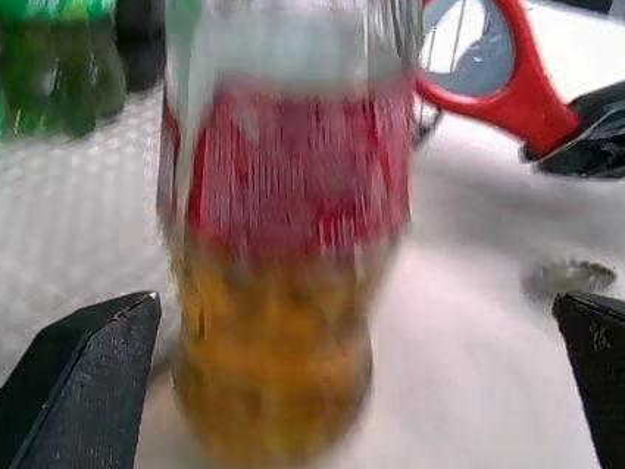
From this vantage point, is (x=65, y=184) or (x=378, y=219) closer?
(x=378, y=219)

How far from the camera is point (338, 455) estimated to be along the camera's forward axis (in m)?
0.16

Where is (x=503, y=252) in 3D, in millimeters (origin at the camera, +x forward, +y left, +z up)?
(242, -79, -7)

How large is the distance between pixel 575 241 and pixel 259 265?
0.18 meters

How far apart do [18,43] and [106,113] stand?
0.05 meters

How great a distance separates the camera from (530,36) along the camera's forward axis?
8.49 inches

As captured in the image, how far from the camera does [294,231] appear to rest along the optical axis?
0.12 metres

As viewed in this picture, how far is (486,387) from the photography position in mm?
184

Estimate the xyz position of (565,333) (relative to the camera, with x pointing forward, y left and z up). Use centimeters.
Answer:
(10.0, -4.4, -1.7)

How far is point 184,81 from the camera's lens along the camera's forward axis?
111 millimetres

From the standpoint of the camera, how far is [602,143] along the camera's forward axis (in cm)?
22.9

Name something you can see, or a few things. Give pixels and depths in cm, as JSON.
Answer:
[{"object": "bottle", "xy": [278, 209], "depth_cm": 11.4}]

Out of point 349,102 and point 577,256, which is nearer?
point 349,102

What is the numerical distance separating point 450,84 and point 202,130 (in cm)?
15.1

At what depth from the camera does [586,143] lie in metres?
0.23

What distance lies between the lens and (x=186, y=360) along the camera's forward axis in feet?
0.48

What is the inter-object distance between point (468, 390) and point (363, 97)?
111 millimetres
